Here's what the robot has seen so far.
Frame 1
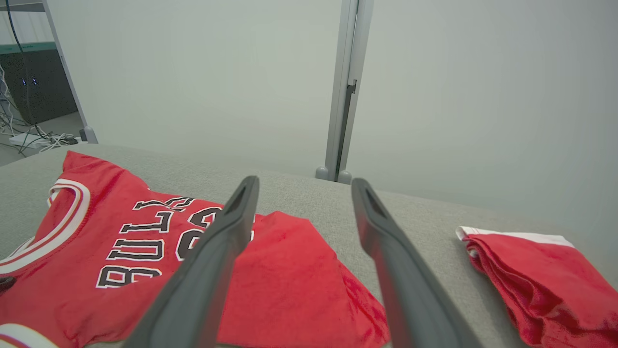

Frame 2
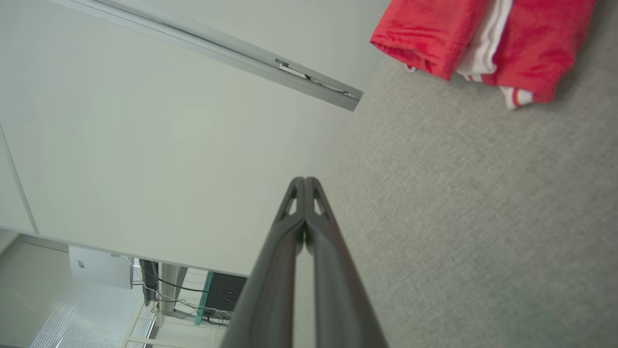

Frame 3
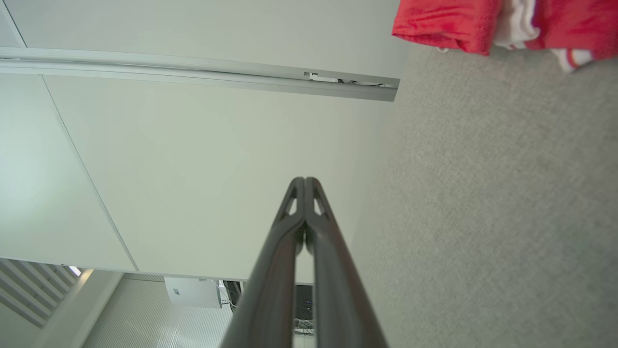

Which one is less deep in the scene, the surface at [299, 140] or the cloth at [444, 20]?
the cloth at [444, 20]
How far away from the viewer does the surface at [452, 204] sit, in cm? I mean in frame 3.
approximately 19.6 cm
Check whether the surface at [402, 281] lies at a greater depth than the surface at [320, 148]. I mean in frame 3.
no
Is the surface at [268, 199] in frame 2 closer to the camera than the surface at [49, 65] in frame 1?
yes
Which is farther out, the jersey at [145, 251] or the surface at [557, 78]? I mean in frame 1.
the surface at [557, 78]
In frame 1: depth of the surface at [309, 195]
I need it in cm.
approximately 37.5 cm
